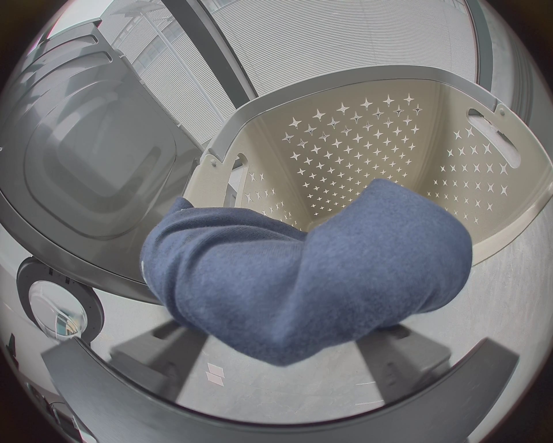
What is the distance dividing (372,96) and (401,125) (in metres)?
0.083

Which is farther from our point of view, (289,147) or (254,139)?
(289,147)

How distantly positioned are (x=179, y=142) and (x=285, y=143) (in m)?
0.260

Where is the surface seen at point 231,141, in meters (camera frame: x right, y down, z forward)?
(-0.059, -0.101, 0.174)

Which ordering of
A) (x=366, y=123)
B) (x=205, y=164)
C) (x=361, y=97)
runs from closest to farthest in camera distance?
(x=205, y=164)
(x=361, y=97)
(x=366, y=123)

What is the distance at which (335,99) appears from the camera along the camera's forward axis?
0.577 feet

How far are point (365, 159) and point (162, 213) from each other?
16.05 inches

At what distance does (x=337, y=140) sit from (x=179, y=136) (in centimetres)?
35.5

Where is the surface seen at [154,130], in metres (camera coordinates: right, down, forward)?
(-0.259, -0.189, 0.228)

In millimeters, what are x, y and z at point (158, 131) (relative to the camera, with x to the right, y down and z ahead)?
(-255, -190, 239)

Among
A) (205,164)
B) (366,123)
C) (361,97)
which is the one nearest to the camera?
(205,164)

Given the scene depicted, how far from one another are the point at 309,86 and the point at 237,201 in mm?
192

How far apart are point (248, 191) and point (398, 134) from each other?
28.7cm

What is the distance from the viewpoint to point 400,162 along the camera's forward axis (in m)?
0.252

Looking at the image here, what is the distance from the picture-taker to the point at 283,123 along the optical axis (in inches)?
8.29

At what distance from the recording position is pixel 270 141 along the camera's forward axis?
22.7cm

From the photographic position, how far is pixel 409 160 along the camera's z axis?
0.794ft

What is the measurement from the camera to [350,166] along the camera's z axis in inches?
11.02

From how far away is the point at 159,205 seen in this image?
0.233 metres

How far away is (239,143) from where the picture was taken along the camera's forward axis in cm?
18.7

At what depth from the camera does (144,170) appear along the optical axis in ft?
0.685

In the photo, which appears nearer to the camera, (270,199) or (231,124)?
(231,124)

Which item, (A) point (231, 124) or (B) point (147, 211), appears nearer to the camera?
(A) point (231, 124)
